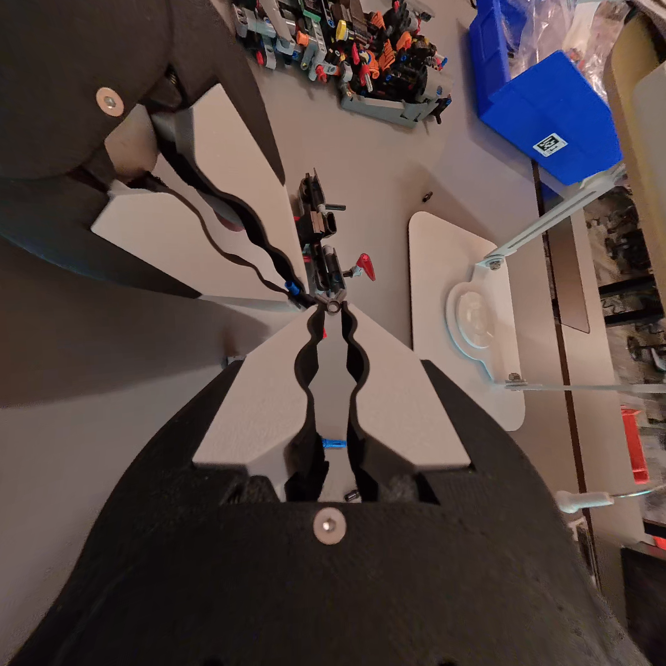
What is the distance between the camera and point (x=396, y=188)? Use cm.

29.2

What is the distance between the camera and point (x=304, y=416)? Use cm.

7.4

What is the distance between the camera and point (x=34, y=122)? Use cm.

6.8

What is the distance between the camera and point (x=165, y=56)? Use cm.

7.9

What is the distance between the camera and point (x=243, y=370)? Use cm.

8.9

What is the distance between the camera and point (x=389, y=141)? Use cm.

30.1

